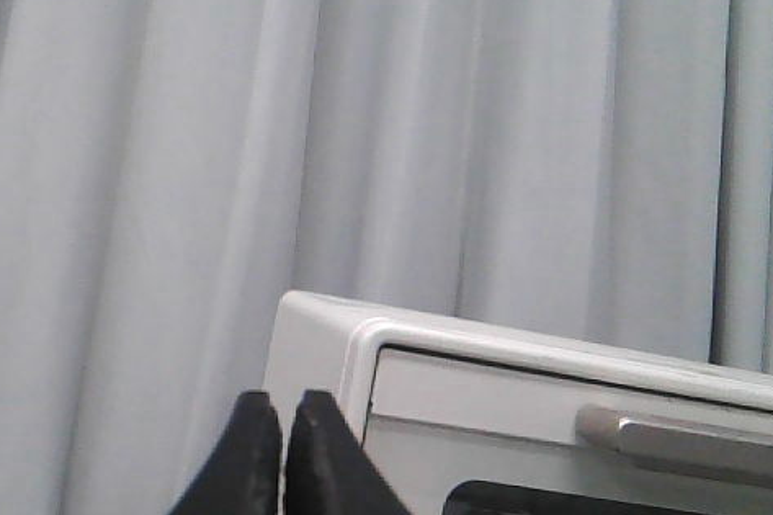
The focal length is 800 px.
What left-right and up-down translation of the end effector aligns it with the oven located at column 620, row 491, leaving depth alone? Report lengths in centimeters. Format: JSON Count right and up as positive.
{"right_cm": 12.6, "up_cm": -12.8}
